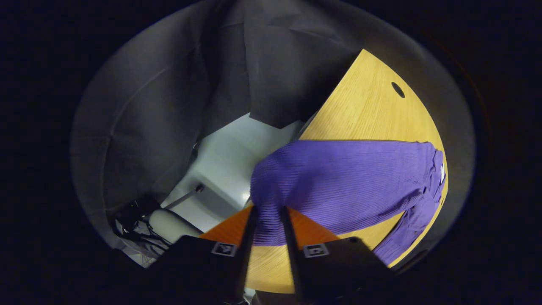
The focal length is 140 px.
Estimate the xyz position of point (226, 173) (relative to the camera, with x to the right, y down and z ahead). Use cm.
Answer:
(-25.5, 12.6, 75.0)

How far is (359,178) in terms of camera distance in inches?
5.94

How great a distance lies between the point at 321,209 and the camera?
139 mm

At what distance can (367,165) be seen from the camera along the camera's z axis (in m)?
0.156

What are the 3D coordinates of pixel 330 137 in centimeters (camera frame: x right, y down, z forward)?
(7.6, -2.5, 15.8)

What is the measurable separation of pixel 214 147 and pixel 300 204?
28.58 inches

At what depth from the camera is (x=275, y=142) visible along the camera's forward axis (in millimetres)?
801

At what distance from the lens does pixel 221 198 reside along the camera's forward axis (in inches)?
28.77

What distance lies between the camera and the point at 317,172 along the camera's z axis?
0.477ft

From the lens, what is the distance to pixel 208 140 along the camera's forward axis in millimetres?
753

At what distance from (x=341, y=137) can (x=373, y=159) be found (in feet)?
0.217

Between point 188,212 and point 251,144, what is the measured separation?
657mm

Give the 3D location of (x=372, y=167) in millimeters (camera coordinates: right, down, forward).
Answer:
(149, 21, 156)

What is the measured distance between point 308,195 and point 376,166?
0.393 feet

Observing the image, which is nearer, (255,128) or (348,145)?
(348,145)

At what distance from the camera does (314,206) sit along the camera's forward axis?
139mm

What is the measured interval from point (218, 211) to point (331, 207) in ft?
2.534

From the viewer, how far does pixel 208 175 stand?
0.734 metres

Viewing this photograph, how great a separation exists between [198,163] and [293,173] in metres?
0.748

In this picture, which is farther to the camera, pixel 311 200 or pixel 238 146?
pixel 238 146
